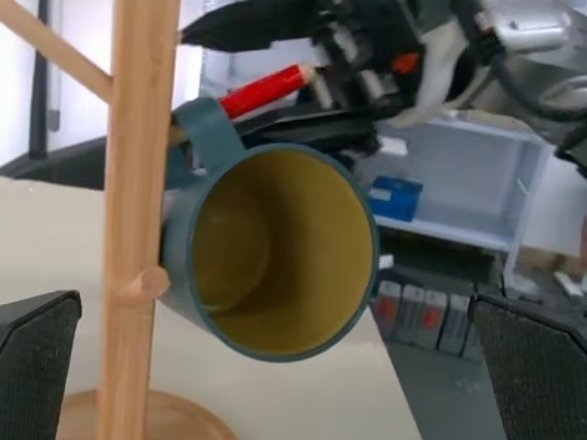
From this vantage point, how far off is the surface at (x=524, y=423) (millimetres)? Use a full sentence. The surface at (x=524, y=423) has a depth from the camera of 88 millimetres.
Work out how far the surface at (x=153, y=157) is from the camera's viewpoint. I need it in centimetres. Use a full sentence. From the viewpoint of this photo, the surface at (x=153, y=157) is 22.3 centimetres away.
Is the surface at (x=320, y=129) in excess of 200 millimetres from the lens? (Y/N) Y
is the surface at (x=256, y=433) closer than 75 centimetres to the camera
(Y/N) Y
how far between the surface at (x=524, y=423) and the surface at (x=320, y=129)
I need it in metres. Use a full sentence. Between the surface at (x=524, y=423) and the surface at (x=320, y=129), the distance is 0.208 metres.
